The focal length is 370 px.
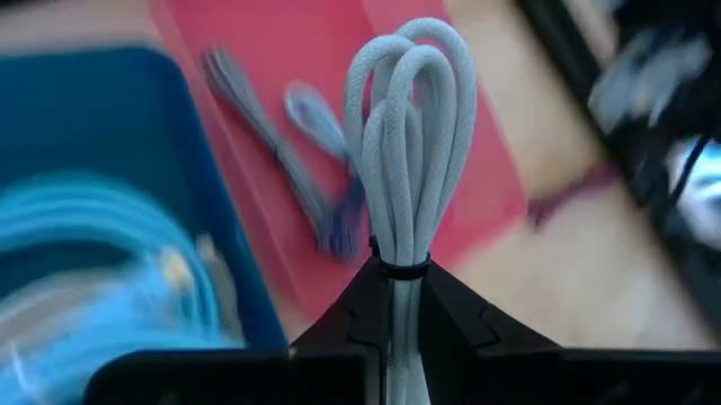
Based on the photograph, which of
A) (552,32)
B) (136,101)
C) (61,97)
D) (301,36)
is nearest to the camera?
(61,97)

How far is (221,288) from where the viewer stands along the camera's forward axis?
0.20 metres

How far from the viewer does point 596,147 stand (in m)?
0.44

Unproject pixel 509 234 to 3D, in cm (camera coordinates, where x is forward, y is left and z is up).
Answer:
(34.5, -13.9, -2.7)

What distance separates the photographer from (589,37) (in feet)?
1.49

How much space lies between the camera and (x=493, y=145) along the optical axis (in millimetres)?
351

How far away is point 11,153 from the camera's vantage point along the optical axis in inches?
7.40

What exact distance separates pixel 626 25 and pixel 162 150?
589 millimetres

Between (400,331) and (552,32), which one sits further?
(552,32)

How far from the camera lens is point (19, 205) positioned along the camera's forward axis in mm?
171

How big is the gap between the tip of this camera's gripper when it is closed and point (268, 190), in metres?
0.15

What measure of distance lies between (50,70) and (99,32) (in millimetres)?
59

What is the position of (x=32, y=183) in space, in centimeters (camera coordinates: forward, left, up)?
(18.8, 17.3, 1.1)

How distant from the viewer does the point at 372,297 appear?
0.08 metres

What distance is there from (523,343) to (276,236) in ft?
0.66

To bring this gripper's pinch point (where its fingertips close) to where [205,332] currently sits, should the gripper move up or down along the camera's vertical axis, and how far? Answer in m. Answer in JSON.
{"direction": "down", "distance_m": 0.046}

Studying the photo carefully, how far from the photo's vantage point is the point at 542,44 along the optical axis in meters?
0.42

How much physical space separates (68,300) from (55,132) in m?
0.10

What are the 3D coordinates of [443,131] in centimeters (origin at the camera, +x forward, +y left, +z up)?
(8.1, -1.8, 1.7)

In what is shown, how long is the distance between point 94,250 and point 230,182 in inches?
3.20

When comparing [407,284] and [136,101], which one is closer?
[407,284]

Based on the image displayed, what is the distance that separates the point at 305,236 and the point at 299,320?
55 mm

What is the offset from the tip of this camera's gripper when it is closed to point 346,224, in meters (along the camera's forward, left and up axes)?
(0.143, 0.022, 0.006)

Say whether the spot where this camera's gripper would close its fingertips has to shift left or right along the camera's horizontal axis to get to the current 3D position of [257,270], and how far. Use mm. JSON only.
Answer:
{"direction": "left", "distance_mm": 65}

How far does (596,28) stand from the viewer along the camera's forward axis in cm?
47.2

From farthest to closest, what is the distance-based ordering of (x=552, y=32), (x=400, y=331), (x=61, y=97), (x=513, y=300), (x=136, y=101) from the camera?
(x=552, y=32) → (x=513, y=300) → (x=136, y=101) → (x=61, y=97) → (x=400, y=331)

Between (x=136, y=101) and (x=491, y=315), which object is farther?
(x=136, y=101)
